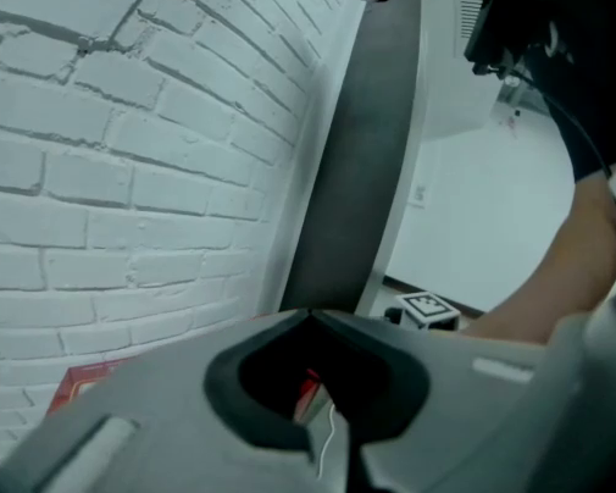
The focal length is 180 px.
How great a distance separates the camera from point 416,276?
2.416 m

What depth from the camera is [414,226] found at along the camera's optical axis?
245.1cm

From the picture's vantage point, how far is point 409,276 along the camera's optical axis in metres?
2.468

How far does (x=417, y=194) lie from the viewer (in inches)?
95.11

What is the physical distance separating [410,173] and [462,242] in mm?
2409

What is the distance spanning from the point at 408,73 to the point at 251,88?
37.7cm

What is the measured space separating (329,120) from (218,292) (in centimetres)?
49.8

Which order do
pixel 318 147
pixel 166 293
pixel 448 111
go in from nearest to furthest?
pixel 166 293 < pixel 318 147 < pixel 448 111

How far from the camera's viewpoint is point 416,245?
243.2 cm

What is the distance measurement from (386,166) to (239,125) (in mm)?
307

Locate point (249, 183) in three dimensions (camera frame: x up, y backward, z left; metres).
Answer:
(0.120, -0.331, 0.113)

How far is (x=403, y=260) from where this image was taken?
8.266 ft

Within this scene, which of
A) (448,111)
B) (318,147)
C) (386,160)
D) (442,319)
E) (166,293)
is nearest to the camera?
(442,319)

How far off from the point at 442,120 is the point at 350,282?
10.939 ft

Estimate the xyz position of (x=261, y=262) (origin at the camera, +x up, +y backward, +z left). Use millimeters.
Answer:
(-42, -445, 113)

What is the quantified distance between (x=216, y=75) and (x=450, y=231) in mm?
2909

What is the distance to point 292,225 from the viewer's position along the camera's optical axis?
0.472m

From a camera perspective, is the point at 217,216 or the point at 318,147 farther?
the point at 318,147

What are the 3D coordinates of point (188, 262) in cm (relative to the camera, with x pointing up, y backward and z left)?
(-3.3, -28.5, 20.6)

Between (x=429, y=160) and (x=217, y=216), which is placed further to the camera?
(x=429, y=160)

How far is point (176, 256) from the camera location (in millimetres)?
262

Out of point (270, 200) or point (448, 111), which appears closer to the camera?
point (270, 200)

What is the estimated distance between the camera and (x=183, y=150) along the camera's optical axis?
209mm
